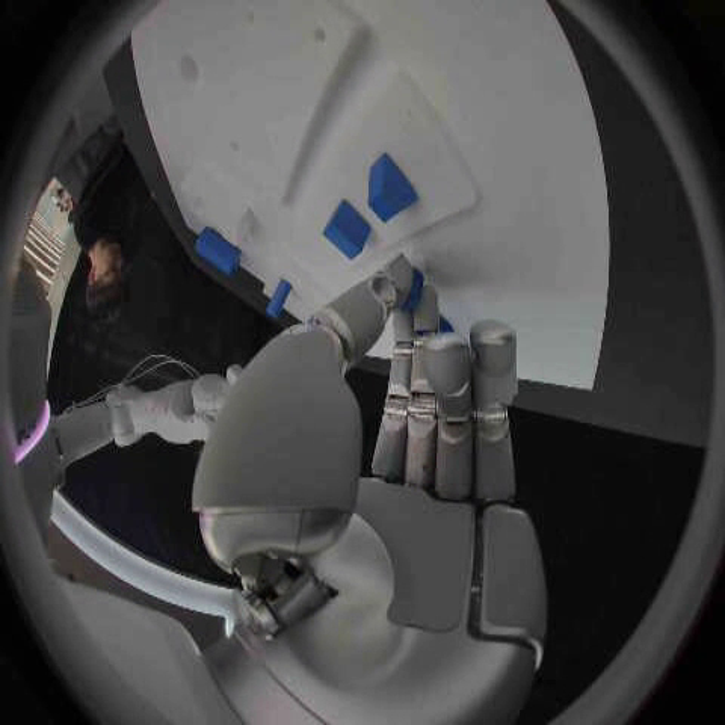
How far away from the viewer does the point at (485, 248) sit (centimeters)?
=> 9.1
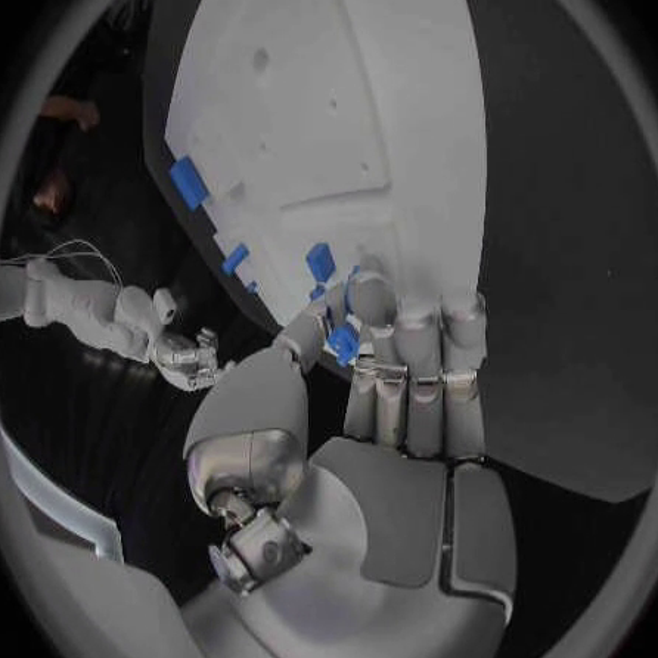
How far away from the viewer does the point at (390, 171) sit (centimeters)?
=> 9.5
